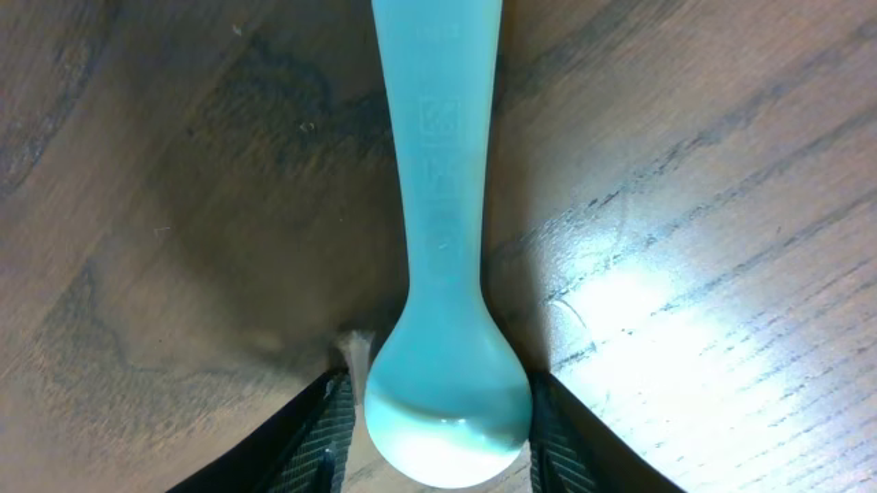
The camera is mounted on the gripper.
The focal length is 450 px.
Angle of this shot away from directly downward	28°
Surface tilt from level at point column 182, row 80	0°
